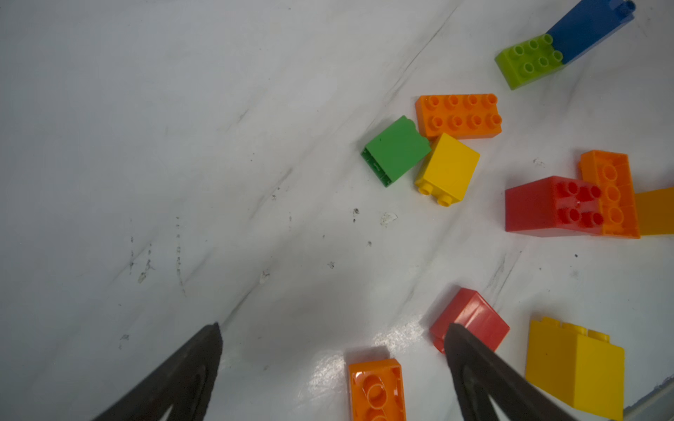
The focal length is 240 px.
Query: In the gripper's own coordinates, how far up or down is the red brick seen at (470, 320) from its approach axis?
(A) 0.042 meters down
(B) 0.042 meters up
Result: (A) 0.042 meters down
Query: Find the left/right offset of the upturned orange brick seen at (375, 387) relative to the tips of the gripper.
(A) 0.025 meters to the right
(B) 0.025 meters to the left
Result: (A) 0.025 meters to the right
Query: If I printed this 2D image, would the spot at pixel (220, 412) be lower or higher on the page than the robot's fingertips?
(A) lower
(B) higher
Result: (A) lower
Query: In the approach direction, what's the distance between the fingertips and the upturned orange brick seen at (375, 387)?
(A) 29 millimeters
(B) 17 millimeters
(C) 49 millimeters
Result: (B) 17 millimeters
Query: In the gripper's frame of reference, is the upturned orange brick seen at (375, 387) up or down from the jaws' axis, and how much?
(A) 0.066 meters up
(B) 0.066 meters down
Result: (B) 0.066 meters down
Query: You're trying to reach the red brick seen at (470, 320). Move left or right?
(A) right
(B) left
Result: (A) right
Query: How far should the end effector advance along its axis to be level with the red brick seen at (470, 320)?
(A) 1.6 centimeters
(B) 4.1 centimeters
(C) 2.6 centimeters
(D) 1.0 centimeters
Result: (B) 4.1 centimeters
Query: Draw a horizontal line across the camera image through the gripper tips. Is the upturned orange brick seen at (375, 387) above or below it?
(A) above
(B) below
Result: (B) below
